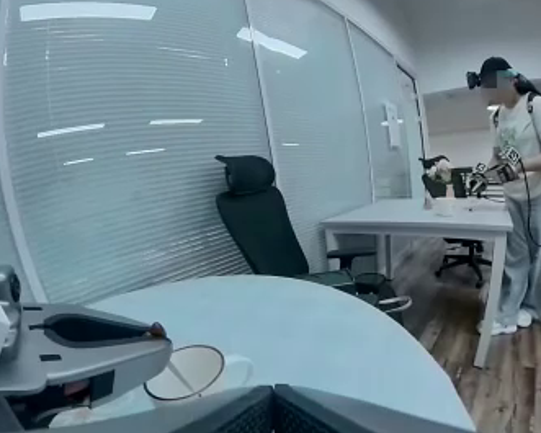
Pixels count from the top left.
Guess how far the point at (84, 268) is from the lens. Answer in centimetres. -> About 69.3 centimetres from the camera.
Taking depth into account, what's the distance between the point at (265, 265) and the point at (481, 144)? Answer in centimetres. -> I get 438.8 centimetres.
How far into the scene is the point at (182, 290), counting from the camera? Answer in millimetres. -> I'd say 687 millimetres.
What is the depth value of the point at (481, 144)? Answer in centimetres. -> I'd estimate 330.7 centimetres.
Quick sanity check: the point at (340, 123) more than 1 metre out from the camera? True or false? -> true
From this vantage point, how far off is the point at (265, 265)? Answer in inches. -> I'd estimate 35.2 inches.
